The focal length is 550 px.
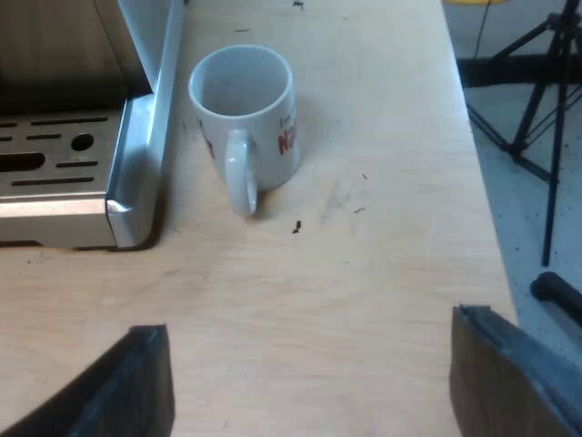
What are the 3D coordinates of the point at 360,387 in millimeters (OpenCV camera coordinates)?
(44, 113, 396)

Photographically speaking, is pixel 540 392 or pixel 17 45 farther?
pixel 17 45

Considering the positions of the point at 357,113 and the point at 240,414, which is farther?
the point at 357,113

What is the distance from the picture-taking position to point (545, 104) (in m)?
1.396

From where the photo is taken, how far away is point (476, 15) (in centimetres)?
137.2

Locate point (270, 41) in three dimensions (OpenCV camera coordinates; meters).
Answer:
(-0.031, -0.202, 0.601)

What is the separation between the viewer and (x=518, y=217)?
1318mm

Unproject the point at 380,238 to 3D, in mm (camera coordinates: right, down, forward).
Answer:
(67, 8, 460)

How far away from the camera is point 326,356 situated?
40.9cm

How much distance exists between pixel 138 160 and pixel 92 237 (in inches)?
2.83

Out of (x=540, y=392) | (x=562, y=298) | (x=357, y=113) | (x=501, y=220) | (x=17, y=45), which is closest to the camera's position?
(x=540, y=392)

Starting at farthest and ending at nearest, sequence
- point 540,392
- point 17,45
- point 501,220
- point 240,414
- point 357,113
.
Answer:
point 501,220 → point 357,113 → point 17,45 → point 240,414 → point 540,392

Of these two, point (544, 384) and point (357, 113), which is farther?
point (357, 113)

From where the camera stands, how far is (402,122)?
527 mm

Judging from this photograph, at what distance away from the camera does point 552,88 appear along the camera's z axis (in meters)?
1.380

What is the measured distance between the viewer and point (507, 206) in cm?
133.7

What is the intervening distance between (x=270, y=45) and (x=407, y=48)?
0.475ft

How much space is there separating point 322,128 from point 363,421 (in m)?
0.272

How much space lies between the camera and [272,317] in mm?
428

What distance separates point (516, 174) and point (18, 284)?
1.213 meters

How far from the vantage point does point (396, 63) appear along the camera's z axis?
571mm

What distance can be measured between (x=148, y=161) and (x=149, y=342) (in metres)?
0.381

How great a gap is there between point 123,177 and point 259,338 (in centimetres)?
16.7
